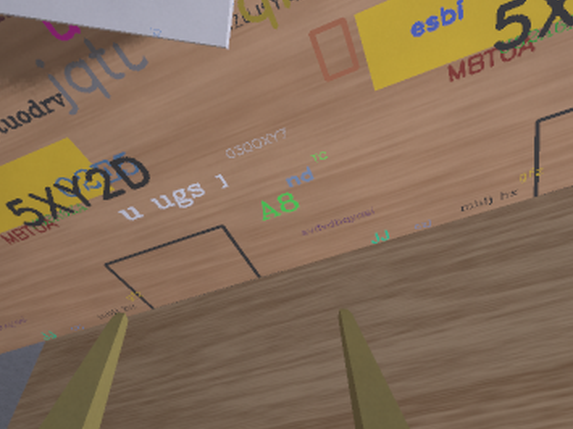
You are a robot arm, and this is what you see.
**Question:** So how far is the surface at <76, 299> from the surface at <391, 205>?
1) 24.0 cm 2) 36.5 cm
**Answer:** 1) 24.0 cm

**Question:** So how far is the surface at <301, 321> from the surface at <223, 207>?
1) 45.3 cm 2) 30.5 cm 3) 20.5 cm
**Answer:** 2) 30.5 cm

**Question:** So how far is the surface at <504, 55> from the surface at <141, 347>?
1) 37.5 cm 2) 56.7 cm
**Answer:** 2) 56.7 cm

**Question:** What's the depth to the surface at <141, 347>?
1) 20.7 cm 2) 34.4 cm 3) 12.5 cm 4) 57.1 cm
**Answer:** 4) 57.1 cm

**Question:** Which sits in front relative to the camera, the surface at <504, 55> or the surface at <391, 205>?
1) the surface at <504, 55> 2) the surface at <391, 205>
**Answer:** 1) the surface at <504, 55>

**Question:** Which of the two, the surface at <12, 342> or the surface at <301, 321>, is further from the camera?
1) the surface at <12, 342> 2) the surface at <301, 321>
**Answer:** 2) the surface at <301, 321>

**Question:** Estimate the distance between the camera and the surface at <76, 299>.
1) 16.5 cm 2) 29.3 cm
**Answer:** 2) 29.3 cm

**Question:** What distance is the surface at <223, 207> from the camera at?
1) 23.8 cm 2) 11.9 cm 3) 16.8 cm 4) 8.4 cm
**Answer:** 1) 23.8 cm

